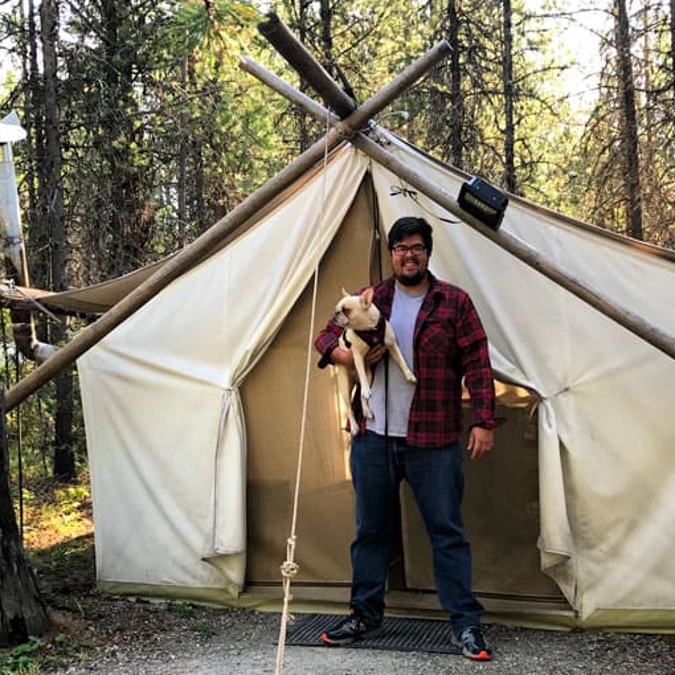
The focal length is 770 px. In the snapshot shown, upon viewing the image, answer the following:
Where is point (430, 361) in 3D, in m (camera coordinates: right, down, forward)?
(0.40, 0.11, 3.35)

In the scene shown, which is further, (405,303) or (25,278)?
(25,278)

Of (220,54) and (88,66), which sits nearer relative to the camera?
(220,54)

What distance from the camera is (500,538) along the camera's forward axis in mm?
3948

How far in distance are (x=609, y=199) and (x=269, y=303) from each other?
5.81 metres

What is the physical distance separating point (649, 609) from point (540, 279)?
162 cm

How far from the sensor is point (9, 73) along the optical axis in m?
11.4

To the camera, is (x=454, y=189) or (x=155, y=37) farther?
(x=155, y=37)

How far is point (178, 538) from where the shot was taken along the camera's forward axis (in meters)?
4.22

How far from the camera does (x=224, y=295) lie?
4.25 m

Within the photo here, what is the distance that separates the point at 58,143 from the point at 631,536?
6.46 metres

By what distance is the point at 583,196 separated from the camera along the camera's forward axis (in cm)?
992

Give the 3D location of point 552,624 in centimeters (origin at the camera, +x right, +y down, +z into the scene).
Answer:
(104, 138, 374)

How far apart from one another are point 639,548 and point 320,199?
7.67 feet

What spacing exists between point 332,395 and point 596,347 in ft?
4.54

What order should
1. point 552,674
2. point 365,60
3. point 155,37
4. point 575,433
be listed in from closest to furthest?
point 552,674
point 575,433
point 155,37
point 365,60

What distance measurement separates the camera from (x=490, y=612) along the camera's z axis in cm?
389

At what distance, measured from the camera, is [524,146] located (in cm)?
933

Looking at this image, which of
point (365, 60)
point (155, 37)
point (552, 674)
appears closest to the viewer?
point (552, 674)

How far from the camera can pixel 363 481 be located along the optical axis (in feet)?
11.3

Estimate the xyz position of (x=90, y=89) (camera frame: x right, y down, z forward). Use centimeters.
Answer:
(-260, -262, 806)

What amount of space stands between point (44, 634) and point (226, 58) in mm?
2774

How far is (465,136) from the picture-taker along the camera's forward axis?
878 centimetres
